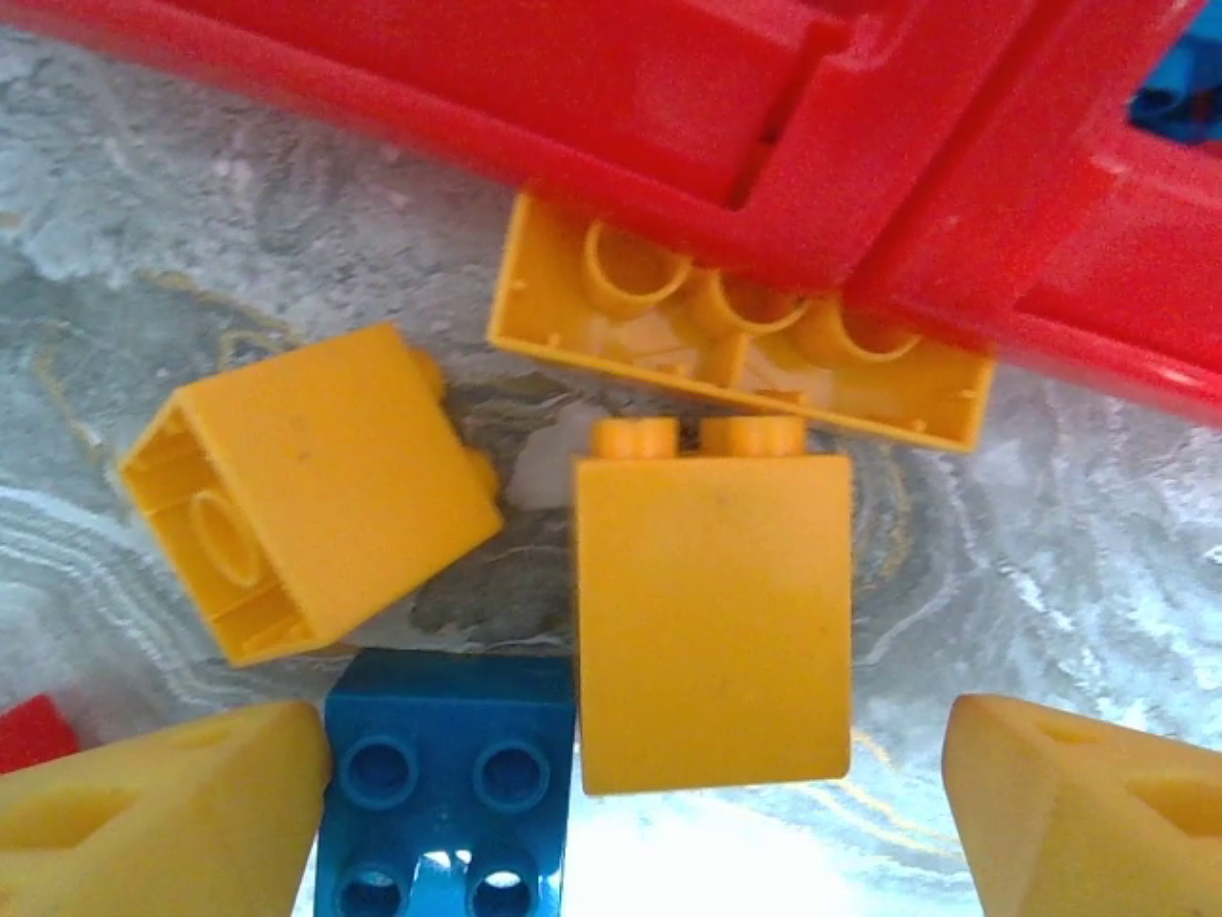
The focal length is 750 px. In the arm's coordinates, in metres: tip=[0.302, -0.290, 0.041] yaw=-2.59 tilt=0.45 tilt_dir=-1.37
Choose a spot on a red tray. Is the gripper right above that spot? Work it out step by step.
Red tray: pixel (573, 96)
Where the gripper would land: (630, 741)
Gap right in the picture ≈ -0.008 m
Gap up in the picture ≈ 0.071 m
Picture right, in the arm's axes = (cos(yaw), sin(yaw)) = (cos(-2.59), sin(-2.59)) = (-0.852, -0.524)
Picture up, in the arm's axes = (-sin(yaw), cos(yaw)) = (0.524, -0.852)
Move = gap right × picture right + gap up × picture up = -0.008 × (-0.852, -0.524) + 0.071 × (0.524, -0.852) = (0.044, -0.056) m
New position = tip + move = (0.302, -0.290) + (0.044, -0.056) = (0.346, -0.346) m
Distance to move = √(0.044² + (-0.056)²) = 0.071 m
Lined up (within 0.02 m)? 0.071 ≥ 0.02, so no
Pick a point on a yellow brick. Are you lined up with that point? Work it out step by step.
Yellow brick: pixel (711, 621)
Where the gripper would land: (630, 741)
Gap right in the picture ≈ 0.008 m
Gap up in the picture ≈ 0.017 m
Picture right, in the arm's axes = (cos(yaw), sin(yaw)) = (cos(-2.59), sin(-2.59)) = (-0.852, -0.524)
Picture up, in the arm's axes = (-sin(yaw), cos(yaw)) = (0.524, -0.852)
Move = gap right × picture right + gap up × picture up = 0.008 × (-0.852, -0.524) + 0.017 × (0.524, -0.852) = (0.002, -0.019) m
New position = tip + move = (0.302, -0.290) + (0.002, -0.019) = (0.304, -0.309) m
Distance to move = √(0.002² + (-0.019)²) = 0.019 m
Lined up (within 0.02 m)? 0.019 < 0.02, so yes
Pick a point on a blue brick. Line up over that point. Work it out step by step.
Blue brick: pixel (449, 784)
Where the gripper would land: (630, 741)
Gap right in the picture ≈ -0.023 m
Gap up in the picture ≈ -0.006 m
Picture right, in the arm's axes = (cos(yaw), sin(yaw)) = (cos(-2.59), sin(-2.59)) = (-0.852, -0.524)
Picture up, in the arm's axes = (-sin(yaw), cos(yaw)) = (0.524, -0.852)
Move = gap right × picture right + gap up × picture up = -0.023 × (-0.852, -0.524) + (-0.006) × (0.524, -0.852) = (0.016, 0.017) m
New position = tip + move = (0.302, -0.290) + (0.016, 0.017) = (0.318, -0.273) m
Distance to move = √(0.016² + 0.017²) = 0.023 m
Lined up before the move (within 0.02 m)? 0.023 ≥ 0.02, so no
